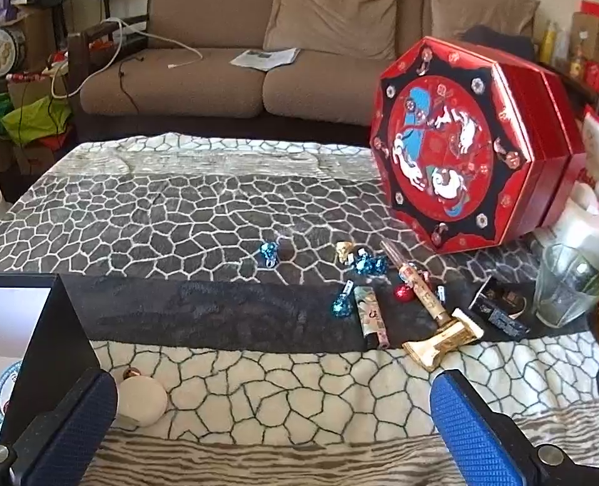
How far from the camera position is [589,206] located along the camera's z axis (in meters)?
0.45

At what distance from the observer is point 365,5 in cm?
132.1

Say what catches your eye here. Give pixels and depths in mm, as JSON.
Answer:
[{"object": "pale round ball", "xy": [144, 400], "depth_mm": 280}]

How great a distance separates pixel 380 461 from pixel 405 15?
166.6 cm

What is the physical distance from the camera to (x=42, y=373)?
200 mm

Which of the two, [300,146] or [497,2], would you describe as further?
[497,2]

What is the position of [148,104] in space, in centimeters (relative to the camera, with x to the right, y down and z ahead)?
(-45.9, -43.3, 107.4)

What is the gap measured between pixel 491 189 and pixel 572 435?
27.4 cm

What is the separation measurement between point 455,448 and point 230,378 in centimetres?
26.2

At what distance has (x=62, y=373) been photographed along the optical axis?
0.23 meters

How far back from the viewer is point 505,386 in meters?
0.33

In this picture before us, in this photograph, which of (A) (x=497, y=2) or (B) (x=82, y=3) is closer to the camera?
(A) (x=497, y=2)

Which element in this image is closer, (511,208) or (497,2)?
(511,208)

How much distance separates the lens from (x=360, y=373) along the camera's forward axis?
0.34 metres

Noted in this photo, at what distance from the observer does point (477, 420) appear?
0.08 metres

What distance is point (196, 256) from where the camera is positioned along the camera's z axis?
0.45 m

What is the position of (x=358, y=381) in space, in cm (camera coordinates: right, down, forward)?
(5.5, 12.4, 32.8)

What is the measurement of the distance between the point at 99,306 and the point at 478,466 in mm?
390
